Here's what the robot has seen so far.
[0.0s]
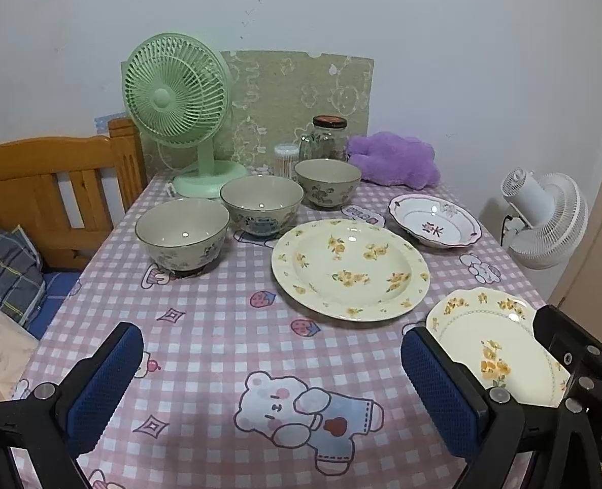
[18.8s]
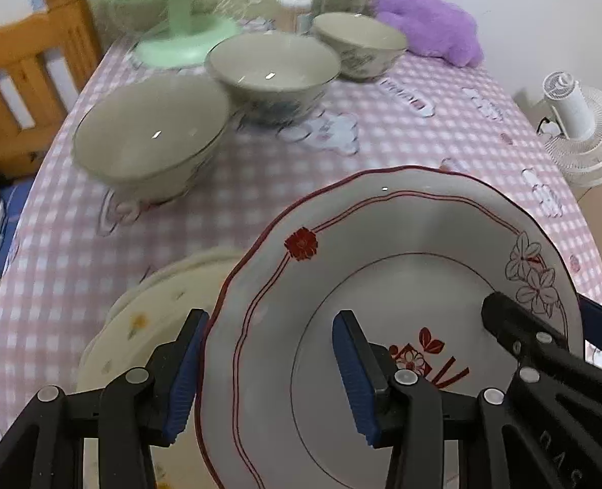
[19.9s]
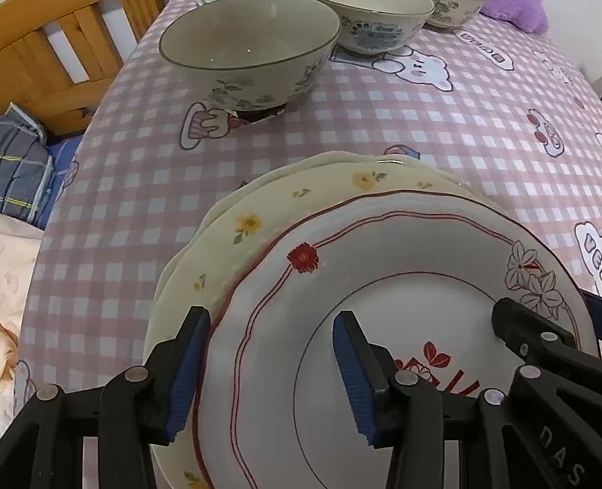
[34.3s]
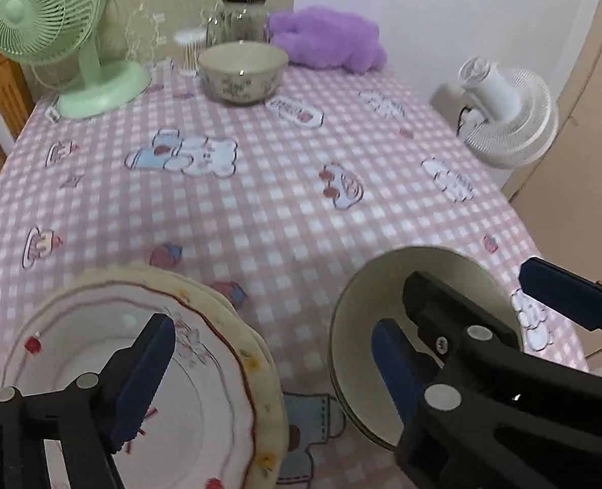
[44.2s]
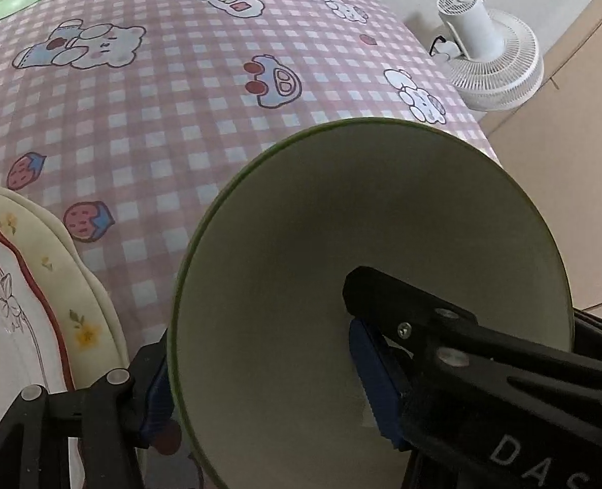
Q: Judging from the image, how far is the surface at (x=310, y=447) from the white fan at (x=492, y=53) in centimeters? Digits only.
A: 72.9
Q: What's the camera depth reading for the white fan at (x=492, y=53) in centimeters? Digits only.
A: 47.6
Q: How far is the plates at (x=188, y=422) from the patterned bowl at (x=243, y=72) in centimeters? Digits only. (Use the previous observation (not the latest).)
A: 35.6
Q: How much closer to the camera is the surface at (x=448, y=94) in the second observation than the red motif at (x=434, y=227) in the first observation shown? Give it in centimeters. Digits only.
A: 14.6
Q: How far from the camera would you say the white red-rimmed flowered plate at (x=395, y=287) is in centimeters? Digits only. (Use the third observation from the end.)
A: 13.9
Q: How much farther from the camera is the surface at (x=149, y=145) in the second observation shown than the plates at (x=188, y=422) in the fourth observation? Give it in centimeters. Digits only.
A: 7.1
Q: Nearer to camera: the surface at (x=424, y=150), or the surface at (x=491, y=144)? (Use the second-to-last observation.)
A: surface at (x=424, y=150)
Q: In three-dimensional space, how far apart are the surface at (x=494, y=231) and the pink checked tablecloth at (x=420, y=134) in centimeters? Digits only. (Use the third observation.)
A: 12.1
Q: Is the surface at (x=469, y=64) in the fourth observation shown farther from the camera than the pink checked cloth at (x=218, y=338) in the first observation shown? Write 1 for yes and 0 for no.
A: 1
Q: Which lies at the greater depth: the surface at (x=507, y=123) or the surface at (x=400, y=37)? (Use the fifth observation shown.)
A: surface at (x=507, y=123)
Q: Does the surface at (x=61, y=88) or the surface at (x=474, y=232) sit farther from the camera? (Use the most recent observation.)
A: surface at (x=61, y=88)
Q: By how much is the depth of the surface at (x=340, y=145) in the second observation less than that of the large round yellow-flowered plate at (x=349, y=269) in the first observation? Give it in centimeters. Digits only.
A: 12.3
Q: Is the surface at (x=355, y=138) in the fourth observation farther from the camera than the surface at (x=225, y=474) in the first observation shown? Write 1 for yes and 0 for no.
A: 1
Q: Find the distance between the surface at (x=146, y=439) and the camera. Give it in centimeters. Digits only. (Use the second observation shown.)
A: 5.8
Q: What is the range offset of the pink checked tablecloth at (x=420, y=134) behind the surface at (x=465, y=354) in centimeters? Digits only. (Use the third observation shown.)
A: 9.5
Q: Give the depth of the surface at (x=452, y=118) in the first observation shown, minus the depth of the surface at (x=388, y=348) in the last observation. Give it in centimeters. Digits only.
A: 60.8
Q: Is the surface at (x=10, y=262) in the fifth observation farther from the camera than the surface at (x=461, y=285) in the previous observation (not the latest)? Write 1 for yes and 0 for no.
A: 0
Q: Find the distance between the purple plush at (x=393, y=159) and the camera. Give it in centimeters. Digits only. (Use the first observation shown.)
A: 65.9
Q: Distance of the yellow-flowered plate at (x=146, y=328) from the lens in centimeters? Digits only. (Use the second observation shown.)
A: 15.7
